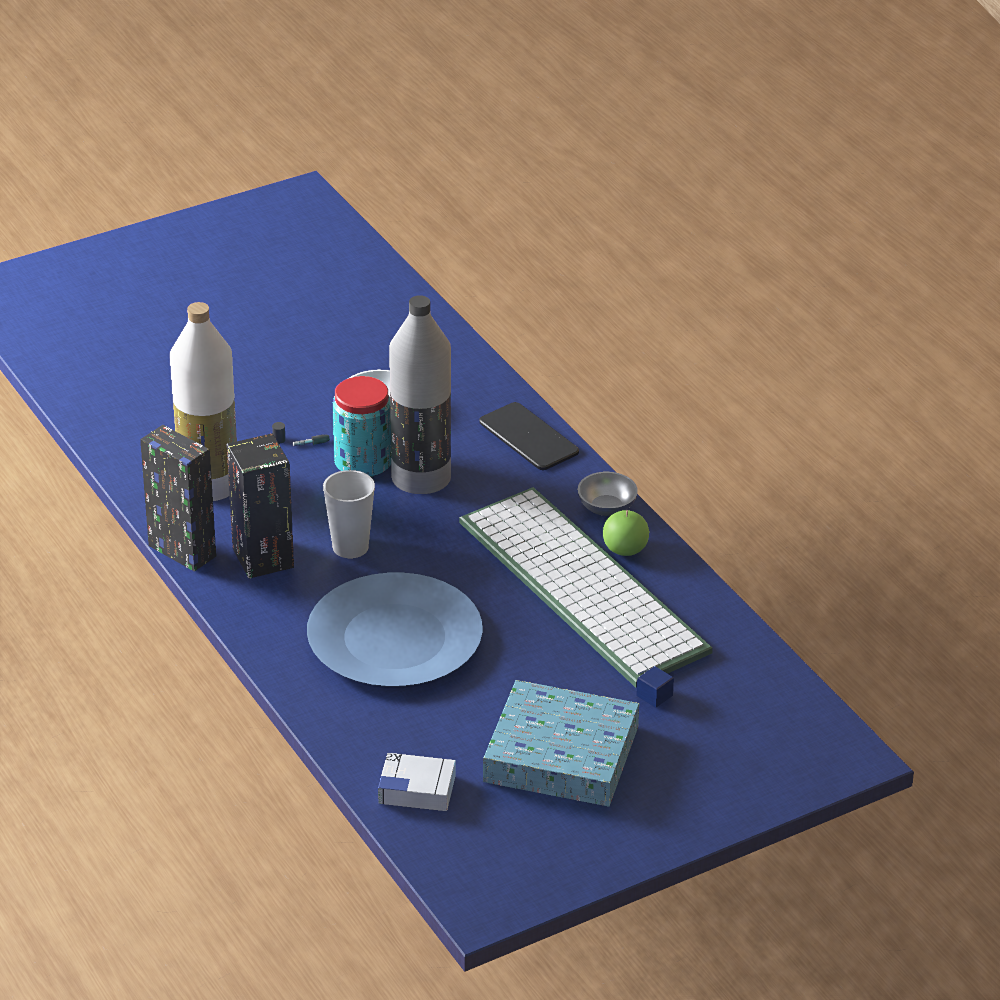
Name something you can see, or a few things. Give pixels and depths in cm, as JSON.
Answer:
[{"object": "bowl", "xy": [607, 492], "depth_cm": 456.3}, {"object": "plate", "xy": [394, 629], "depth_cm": 431.8}]

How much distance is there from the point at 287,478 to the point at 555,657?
0.448 meters

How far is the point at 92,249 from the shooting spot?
199.78 inches

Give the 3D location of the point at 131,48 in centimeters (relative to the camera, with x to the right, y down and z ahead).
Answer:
(-85.3, -104.6, 721.6)

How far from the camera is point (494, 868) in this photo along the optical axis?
3955 mm

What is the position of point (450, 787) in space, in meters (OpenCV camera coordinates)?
(-0.064, 0.373, 4.048)

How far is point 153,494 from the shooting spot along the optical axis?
4.393 m

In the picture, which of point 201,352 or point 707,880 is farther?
point 707,880

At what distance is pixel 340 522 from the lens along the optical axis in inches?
173.28

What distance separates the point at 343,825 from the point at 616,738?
1.191 metres

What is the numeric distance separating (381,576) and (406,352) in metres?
0.321

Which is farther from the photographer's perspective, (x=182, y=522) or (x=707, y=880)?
(x=707, y=880)

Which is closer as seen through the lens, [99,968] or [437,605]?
[437,605]

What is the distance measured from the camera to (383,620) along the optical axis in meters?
4.333

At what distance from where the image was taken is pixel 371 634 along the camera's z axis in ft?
14.136

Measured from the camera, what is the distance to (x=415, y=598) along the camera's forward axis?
4.365m

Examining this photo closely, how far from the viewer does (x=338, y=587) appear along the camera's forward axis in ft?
14.322

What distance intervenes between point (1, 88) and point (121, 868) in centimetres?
255.2
